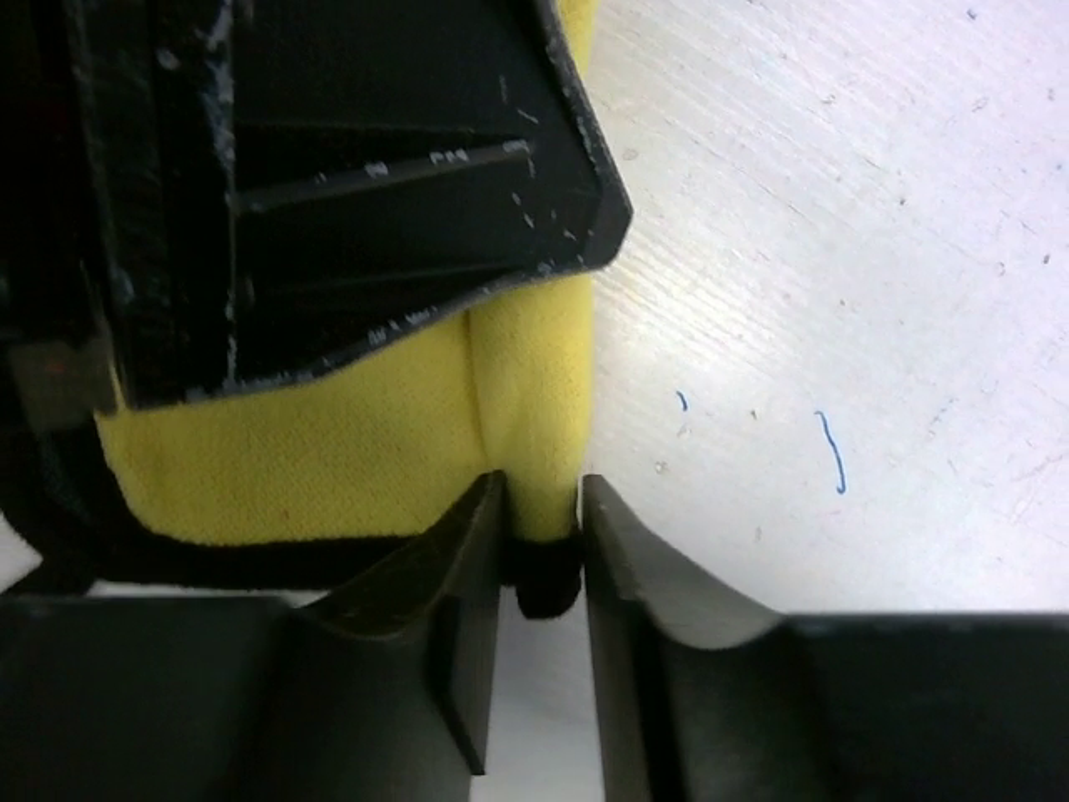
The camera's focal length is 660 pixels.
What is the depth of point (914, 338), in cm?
17.4
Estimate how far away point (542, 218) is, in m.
0.10
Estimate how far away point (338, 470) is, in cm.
13.9
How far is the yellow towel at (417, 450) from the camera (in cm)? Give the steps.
Physical span ≈ 9.6 cm
Endpoints: (158, 530), (591, 398)
Span in pixels = √((591 − 158)² + (530 − 398)²) = 453 px
Depth = focal length × physical span / span in pixels = 660 × 9.6 / 453 = 14.0 cm
